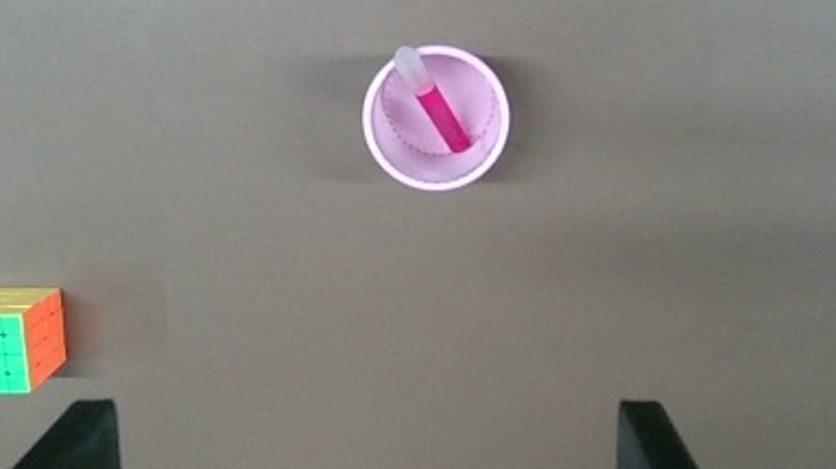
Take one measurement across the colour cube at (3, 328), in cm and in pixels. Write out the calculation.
True span ≈ 7.7 cm
Endpoints: (3, 289), (3, 393)
Span in the image = 393 − 289 = 104 px
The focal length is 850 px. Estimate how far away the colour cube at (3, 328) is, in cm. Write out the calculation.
Distance = focal length × true span / span in the image = 850 × 7.7 / 104 = 62.9 cm
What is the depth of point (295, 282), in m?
0.643
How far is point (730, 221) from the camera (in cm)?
62.3
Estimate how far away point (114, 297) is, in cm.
65.1
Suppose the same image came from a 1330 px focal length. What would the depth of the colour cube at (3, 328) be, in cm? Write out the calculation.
Distance = focal length × true span / span in the image = 1330 × 7.7 / 104 = 98.5 cm
